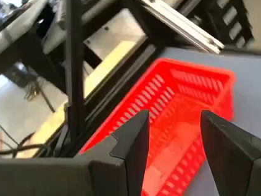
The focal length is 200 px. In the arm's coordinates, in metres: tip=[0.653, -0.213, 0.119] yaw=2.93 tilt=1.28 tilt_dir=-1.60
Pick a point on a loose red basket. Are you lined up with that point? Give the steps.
Loose red basket: at (172, 107)
Where the gripper would land if lowered vertically: (238, 194)
Gap right in the picture ≈ -0.049 m
Gap up in the picture ≈ 0.120 m
Picture right, in the arm's axes = (cos(yaw), sin(yaw)) = (cos(2.93), sin(2.93)) = (-0.978, 0.210)
Picture up, in the arm's axes = (-sin(yaw), cos(yaw)) = (-0.210, -0.978)
Move = gap right · picture right + gap up · picture up = -0.049 · (-0.978, 0.210) + 0.120 · (-0.210, -0.978) = (0.023, -0.128) m
New position = tip + move = (0.653, -0.213) + (0.023, -0.128) = (0.676, -0.341) m
Distance to move = √(0.023² + (-0.128)²) = 0.130 m
Lined up (within 0.02 m)? 0.130 ≥ 0.02, so no
